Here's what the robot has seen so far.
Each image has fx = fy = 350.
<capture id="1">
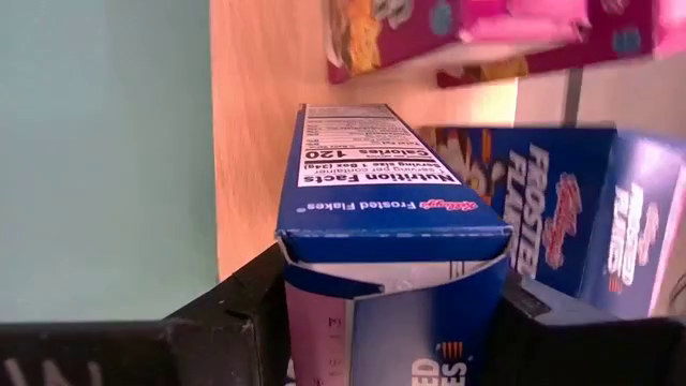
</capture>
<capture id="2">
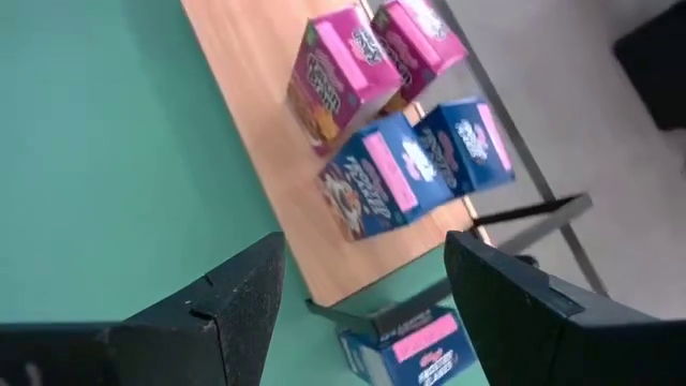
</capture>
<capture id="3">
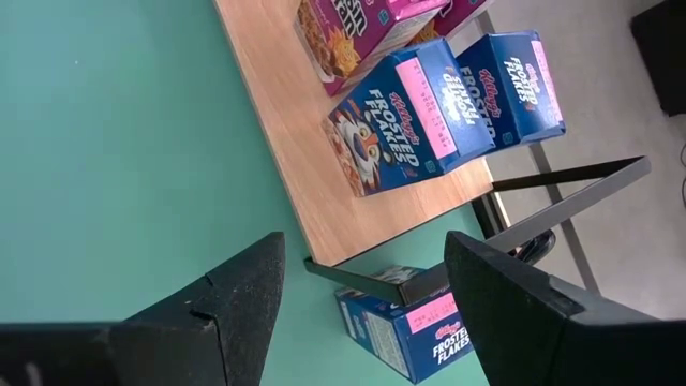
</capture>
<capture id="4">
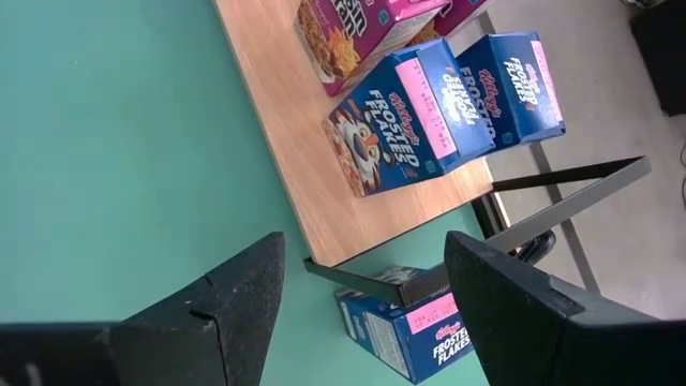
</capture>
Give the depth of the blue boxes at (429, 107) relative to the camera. 19.3 centimeters.
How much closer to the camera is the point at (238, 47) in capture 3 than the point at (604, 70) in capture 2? 172.8 centimeters.
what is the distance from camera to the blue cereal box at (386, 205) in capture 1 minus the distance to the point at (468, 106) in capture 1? -16.2 centimeters.
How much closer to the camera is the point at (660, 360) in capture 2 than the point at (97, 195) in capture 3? 23.4 centimeters.
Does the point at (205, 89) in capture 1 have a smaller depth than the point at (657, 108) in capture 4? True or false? True.
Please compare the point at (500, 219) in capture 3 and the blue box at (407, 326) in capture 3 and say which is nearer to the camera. The blue box at (407, 326) in capture 3.
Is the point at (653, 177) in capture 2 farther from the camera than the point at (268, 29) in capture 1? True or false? True.
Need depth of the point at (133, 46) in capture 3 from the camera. 29.8 centimeters.
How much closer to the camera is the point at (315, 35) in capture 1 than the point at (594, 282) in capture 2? 141.3 centimeters.
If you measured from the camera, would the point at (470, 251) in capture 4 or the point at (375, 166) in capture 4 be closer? The point at (470, 251) in capture 4.
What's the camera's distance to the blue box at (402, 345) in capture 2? 26.0 centimeters.
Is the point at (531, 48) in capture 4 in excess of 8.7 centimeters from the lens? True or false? True.
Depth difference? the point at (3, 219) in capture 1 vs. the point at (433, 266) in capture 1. 13.9 centimeters.
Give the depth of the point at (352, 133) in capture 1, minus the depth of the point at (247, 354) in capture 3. 4.9 centimeters.
